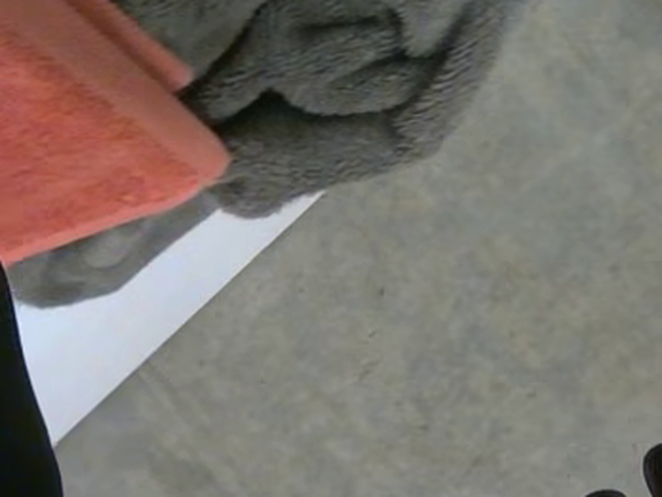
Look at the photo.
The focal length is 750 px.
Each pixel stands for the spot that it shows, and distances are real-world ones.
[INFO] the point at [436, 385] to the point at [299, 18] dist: 41.1cm
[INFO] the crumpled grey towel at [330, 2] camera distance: 28.8cm
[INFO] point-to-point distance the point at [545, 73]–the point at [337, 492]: 40.6cm
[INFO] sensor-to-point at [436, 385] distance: 62.9cm
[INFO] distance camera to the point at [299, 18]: 28.7cm
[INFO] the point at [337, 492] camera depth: 63.4cm
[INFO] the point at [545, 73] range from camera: 64.9cm
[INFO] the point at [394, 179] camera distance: 66.3cm
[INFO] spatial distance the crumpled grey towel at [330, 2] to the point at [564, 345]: 41.7cm
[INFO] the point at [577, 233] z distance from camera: 62.3cm
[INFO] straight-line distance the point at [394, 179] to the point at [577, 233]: 16.5cm
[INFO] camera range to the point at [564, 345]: 61.2cm
